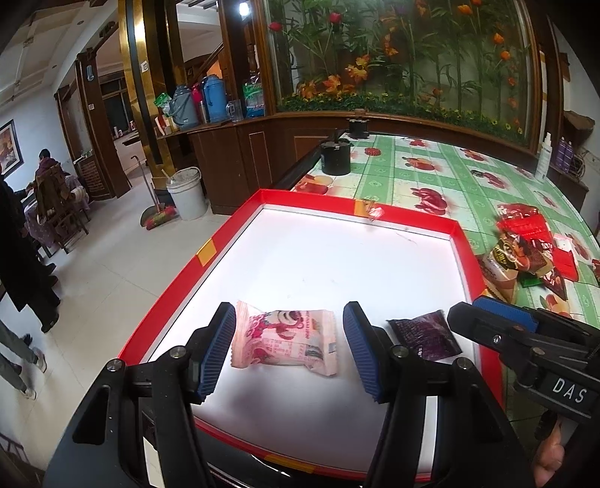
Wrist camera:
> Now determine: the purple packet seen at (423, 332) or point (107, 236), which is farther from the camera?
Point (107, 236) sits farther back.
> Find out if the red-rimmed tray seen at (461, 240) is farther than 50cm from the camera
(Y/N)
N
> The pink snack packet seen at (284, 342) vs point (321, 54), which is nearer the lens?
That would be the pink snack packet seen at (284, 342).
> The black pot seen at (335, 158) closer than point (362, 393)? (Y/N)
N
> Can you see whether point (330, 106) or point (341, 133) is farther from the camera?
Looks like point (330, 106).
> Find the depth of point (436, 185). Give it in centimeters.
I'd estimate 35.4cm.
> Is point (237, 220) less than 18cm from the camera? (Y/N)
N
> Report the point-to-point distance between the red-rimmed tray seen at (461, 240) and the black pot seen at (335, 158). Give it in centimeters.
I'd say 26.2cm.
